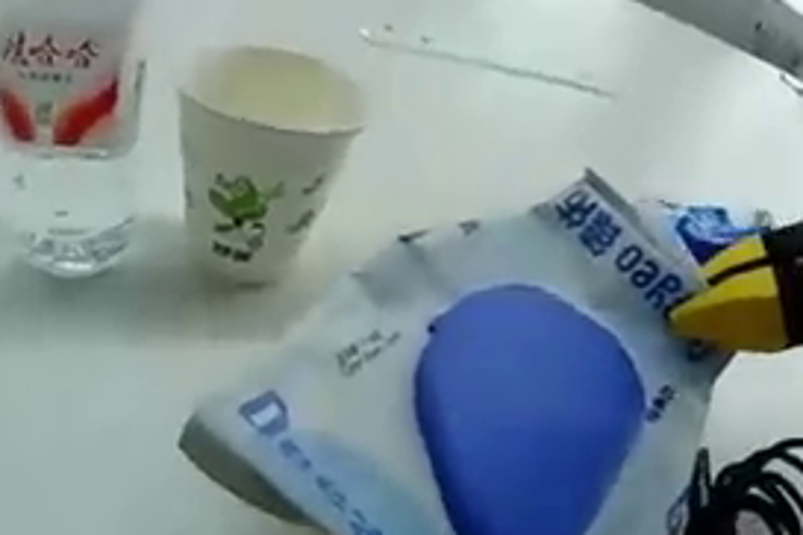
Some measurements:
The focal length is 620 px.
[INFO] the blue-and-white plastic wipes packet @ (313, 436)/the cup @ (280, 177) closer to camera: the blue-and-white plastic wipes packet
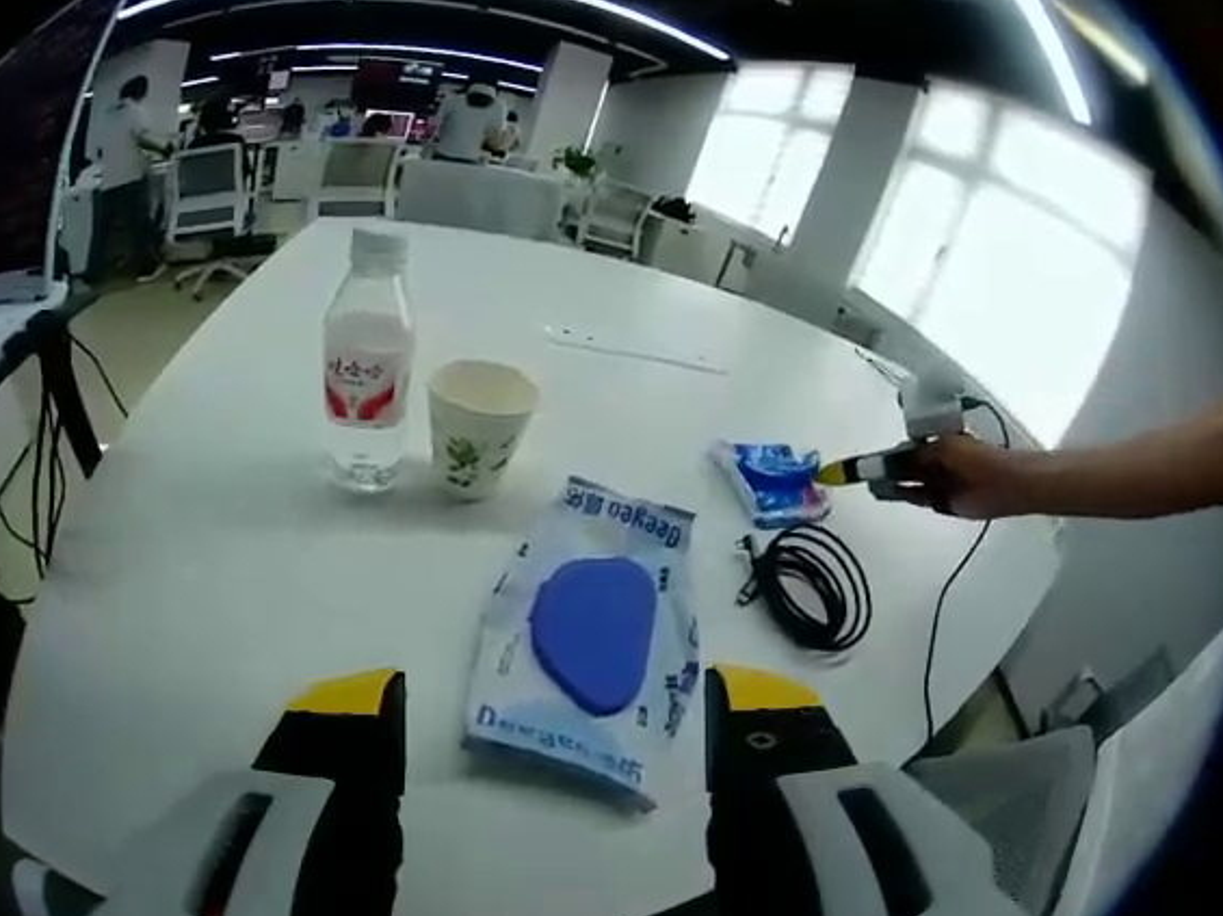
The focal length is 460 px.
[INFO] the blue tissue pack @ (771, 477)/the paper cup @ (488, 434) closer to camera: the paper cup
